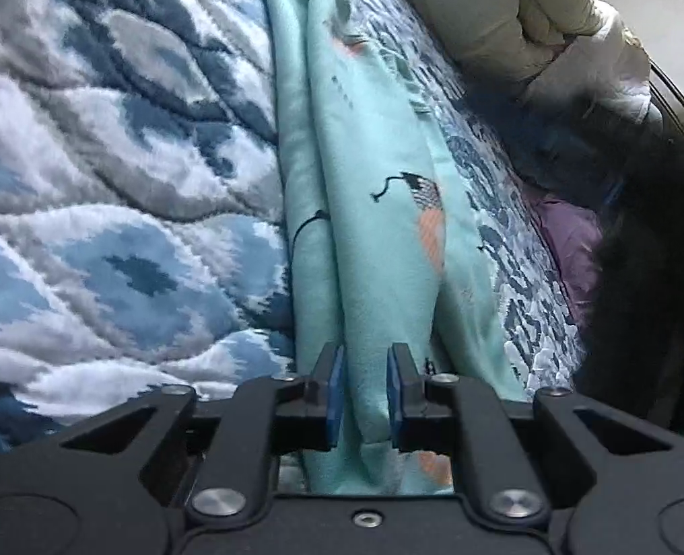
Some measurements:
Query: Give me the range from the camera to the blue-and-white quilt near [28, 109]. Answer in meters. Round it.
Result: I'd estimate 0.12m.
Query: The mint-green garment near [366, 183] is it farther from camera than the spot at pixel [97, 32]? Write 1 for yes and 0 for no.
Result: 1
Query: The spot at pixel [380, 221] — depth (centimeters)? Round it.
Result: The camera is 22cm from the spot at pixel [380, 221].
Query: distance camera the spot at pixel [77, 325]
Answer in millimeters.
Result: Roughly 111mm.
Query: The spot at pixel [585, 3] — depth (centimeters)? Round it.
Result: About 88cm.
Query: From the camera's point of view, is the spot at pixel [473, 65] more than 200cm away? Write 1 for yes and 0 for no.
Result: 0
